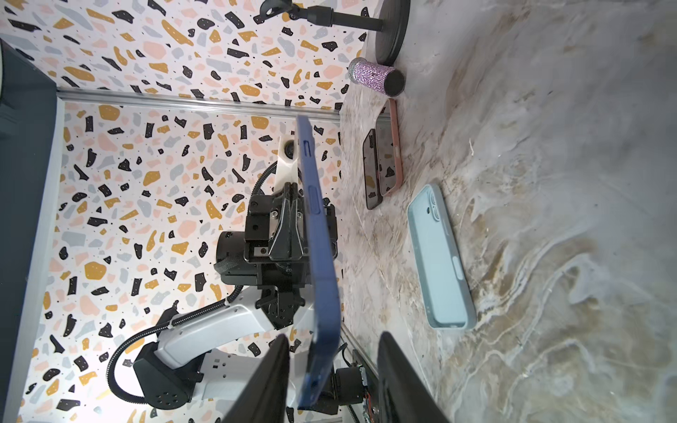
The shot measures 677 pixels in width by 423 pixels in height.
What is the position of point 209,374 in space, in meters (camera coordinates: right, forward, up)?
(-0.214, 0.406, -0.264)

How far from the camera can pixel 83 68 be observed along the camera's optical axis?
714 mm

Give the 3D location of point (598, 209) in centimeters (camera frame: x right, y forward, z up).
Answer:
(14.9, 13.3, 0.0)

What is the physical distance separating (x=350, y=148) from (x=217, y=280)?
0.609 meters

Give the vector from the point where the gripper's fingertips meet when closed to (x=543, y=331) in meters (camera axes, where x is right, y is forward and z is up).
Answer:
(0.144, 0.068, -0.027)

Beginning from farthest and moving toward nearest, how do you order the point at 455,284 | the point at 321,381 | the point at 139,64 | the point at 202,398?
the point at 139,64
the point at 202,398
the point at 455,284
the point at 321,381

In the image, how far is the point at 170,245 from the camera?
80.3cm

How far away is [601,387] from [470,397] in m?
0.123

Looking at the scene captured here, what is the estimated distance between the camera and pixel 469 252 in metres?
0.231

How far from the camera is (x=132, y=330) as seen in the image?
0.751 meters

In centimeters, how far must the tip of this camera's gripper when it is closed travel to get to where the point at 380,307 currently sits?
39.6

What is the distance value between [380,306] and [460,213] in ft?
0.908

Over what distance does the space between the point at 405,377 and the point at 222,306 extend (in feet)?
1.210

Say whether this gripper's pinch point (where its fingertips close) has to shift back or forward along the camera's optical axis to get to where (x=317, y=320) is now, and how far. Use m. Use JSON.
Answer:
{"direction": "back", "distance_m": 0.032}

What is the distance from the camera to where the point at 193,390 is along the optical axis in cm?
38.9

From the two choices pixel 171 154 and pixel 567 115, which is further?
pixel 171 154

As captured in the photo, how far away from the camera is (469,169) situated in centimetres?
23.3

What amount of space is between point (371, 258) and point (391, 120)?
267 mm

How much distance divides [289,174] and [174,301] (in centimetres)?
76.4

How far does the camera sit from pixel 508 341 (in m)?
0.188

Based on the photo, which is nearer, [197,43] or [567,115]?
[567,115]

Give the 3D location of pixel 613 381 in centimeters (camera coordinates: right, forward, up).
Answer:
(14.9, 12.6, -8.6)

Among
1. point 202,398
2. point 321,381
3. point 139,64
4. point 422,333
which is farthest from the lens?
point 139,64

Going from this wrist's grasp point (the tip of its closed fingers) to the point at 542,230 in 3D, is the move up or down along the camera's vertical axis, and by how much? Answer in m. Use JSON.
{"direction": "up", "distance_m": 0.037}

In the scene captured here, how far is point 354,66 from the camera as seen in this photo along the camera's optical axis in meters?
0.509

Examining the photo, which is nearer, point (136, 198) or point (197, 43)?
point (197, 43)

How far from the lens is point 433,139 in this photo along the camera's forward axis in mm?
295
